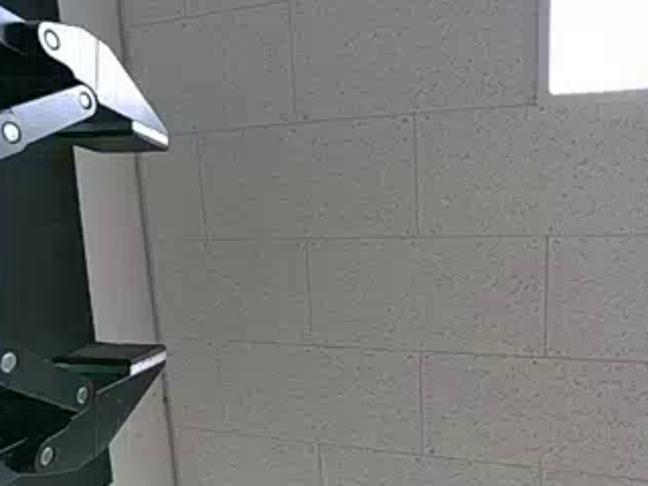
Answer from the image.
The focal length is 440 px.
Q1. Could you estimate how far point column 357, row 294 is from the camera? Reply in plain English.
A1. The camera sees point column 357, row 294 at a depth of 1.138 m.

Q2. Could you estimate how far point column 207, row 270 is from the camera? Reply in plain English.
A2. The camera sees point column 207, row 270 at a depth of 1.268 m.

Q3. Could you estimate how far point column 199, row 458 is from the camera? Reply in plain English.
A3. The camera sees point column 199, row 458 at a depth of 1.386 m.

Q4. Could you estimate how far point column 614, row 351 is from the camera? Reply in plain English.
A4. The camera sees point column 614, row 351 at a depth of 0.964 m.

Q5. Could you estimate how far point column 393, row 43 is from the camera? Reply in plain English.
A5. The camera sees point column 393, row 43 at a depth of 1.014 m.

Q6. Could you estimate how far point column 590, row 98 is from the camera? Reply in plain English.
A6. The camera sees point column 590, row 98 at a depth of 0.902 m.

